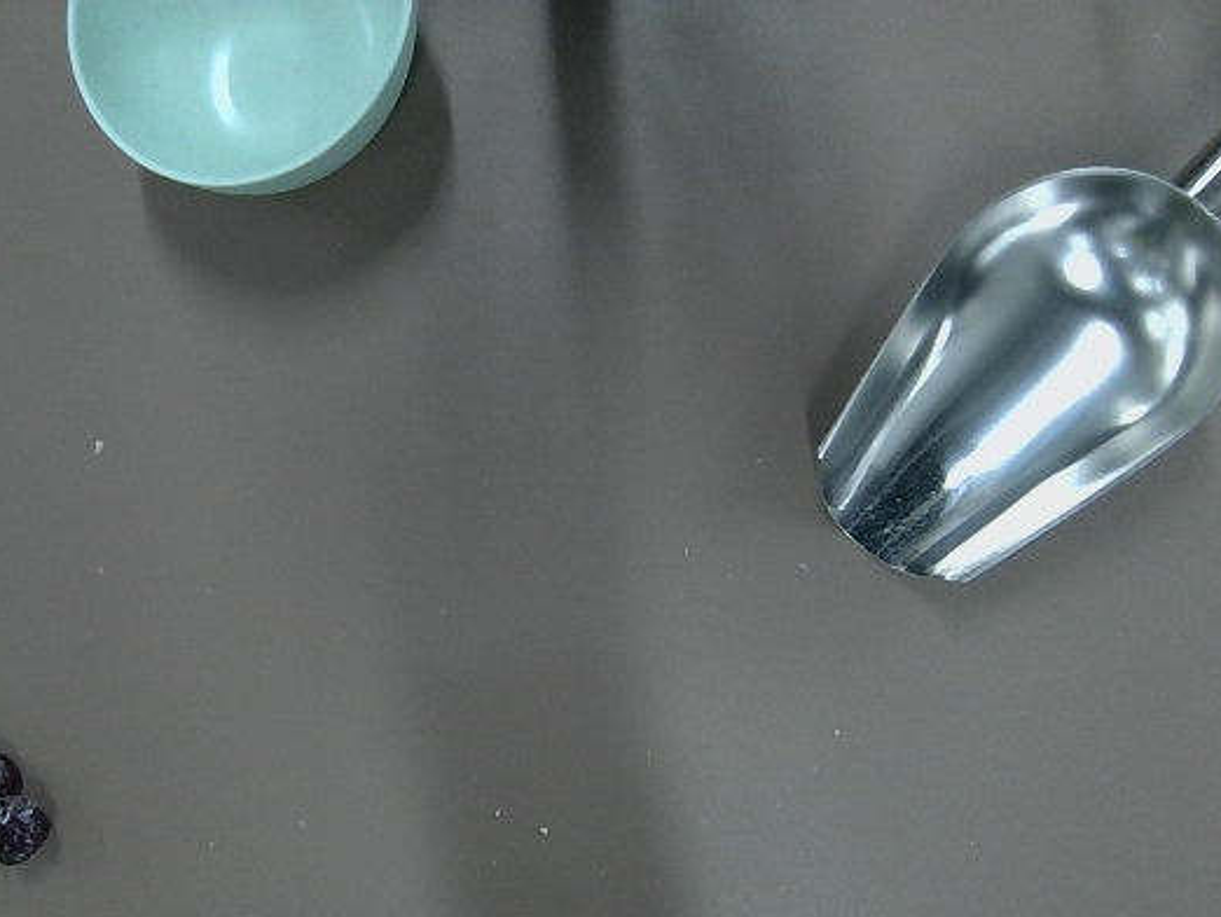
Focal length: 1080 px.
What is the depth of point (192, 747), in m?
0.453
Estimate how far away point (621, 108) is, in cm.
41.9
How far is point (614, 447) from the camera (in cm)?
42.0
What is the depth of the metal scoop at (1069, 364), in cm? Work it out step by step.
True size ~ 9.9 cm
Edges: (974, 220), (1138, 468)
Apparent size = sqrt((1138 - 974)**2 + (468 - 220)**2) = 297 px
Distance = focal length * true size / apparent size = 1080 * 9.9 / 297 = 36.0 cm
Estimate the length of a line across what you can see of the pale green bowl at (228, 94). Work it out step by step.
True size ~ 11.5 cm
Edges: (83, 97), (396, 97)
Apparent size = 396 - 83 = 313 px
